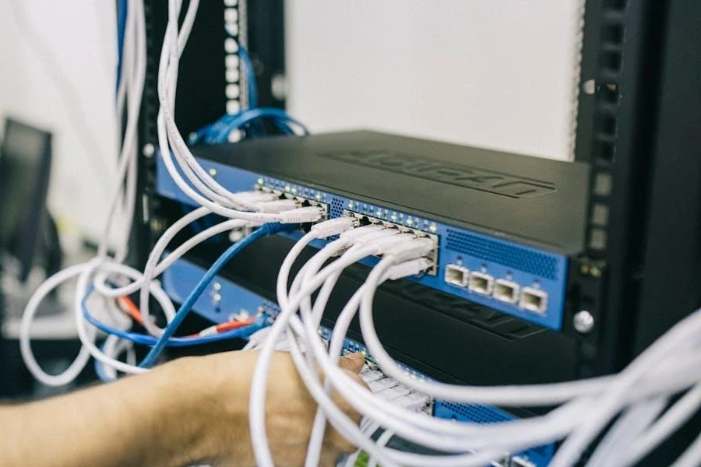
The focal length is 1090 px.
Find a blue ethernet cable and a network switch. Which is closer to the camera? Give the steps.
Blue ethernet cable: pixel (170, 340), depth ≈ 99.7 cm
Network switch: pixel (434, 206), depth ≈ 88.0 cm
Comparison: 88.0 < 99.7
Closer to the camera: network switch
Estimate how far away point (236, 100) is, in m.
1.28
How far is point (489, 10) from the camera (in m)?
1.29
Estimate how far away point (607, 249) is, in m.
0.74
